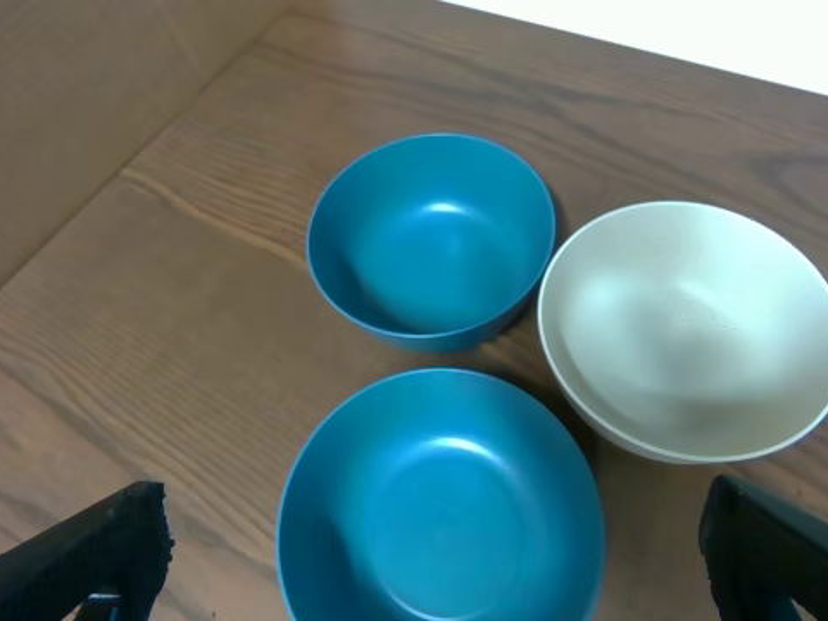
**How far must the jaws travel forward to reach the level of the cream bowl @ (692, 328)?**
about 27.1 centimeters

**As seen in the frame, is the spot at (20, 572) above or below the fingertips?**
below

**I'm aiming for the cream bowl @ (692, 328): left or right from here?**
right

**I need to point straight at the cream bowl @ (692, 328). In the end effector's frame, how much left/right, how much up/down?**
right 18.6 centimeters, down 10.8 centimeters

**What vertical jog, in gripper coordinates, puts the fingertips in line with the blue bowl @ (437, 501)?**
down 18.5 centimeters

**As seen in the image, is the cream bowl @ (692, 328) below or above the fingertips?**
above

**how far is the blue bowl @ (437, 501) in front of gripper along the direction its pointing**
about 18.9 centimeters

